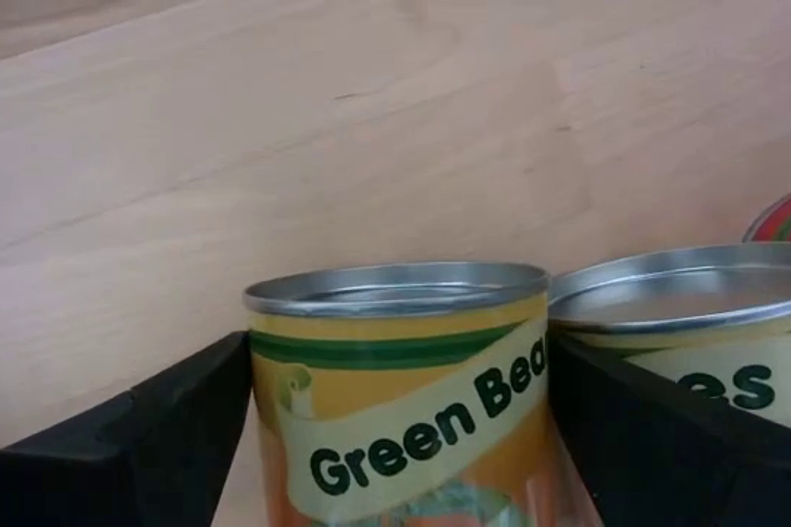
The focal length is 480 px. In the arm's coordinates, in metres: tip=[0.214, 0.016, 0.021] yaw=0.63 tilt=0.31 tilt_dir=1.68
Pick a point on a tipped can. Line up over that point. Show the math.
Tipped can: at (400, 388)
Going straight down, the gripper lands at: (395, 351)
Gap right in the picture ≈ -0.008 m
Gap up in the picture ≈ 0.002 m
Picture right, in the arm's axes = (cos(yaw), sin(yaw)) = (cos(0.63), sin(0.63)) = (0.808, 0.589)
Picture up, in the arm's axes = (-sin(yaw), cos(yaw)) = (-0.589, 0.808)
Move = gap right × picture right + gap up × picture up = -0.008 × (0.808, 0.589) + 0.002 × (-0.589, 0.808) = (-0.008, -0.003) m
New position = tip + move = (0.214, 0.016) + (-0.008, -0.003) = (0.206, 0.013) m
Distance to move = √((-0.008)² + (-0.003)²) = 0.009 m
Already lined up (within 0.02 m)? 0.009 < 0.02, so yes
